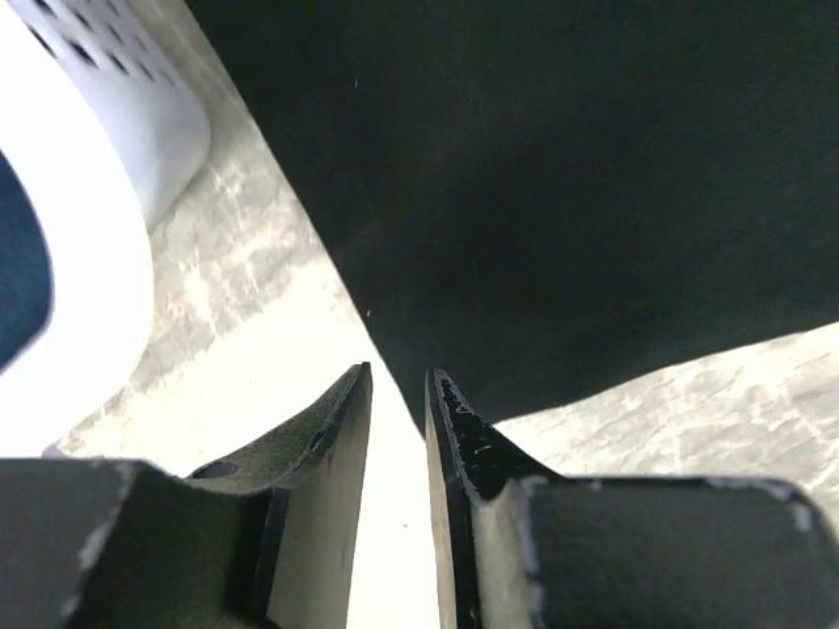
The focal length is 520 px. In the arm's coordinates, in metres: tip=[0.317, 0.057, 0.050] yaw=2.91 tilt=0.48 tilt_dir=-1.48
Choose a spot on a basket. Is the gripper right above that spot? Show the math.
Basket: at (146, 118)
Where the gripper would land: (420, 321)
Offset right in the image ≈ -0.058 m
Offset up in the image ≈ 0.071 m
Image right, in the arm's axes = (cos(yaw), sin(yaw)) = (cos(2.91), sin(2.91)) = (-0.973, 0.230)
Image up, in the arm's axes = (-sin(yaw), cos(yaw)) = (-0.230, -0.973)
Move = offset right × image right + offset up × image up = -0.058 × (-0.973, 0.230) + 0.071 × (-0.230, -0.973) = (0.040, -0.082) m
New position = tip + move = (0.317, 0.057) + (0.040, -0.082) = (0.357, -0.025) m
Length of the move = √(0.040² + (-0.082)²) = 0.091 m
Lined up (within 0.02 m)? 0.091 ≥ 0.02, so no
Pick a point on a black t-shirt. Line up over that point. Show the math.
Black t-shirt: at (551, 197)
Where the gripper would land: (420, 321)
Offset right in the image ≈ 0.042 m
Offset up in the image ≈ 0.046 m
Image right, in the arm's axes = (cos(yaw), sin(yaw)) = (cos(2.91), sin(2.91)) = (-0.973, 0.230)
Image up, in the arm's axes = (-sin(yaw), cos(yaw)) = (-0.230, -0.973)
Move = offset right × image right + offset up × image up = 0.042 × (-0.973, 0.230) + 0.046 × (-0.230, -0.973) = (-0.051, -0.035) m
New position = tip + move = (0.317, 0.057) + (-0.051, -0.035) = (0.266, 0.022) m
Length of the move = √((-0.051)² + (-0.035)²) = 0.062 m
Lined up already (within 0.02 m)? 0.062 ≥ 0.02, so no
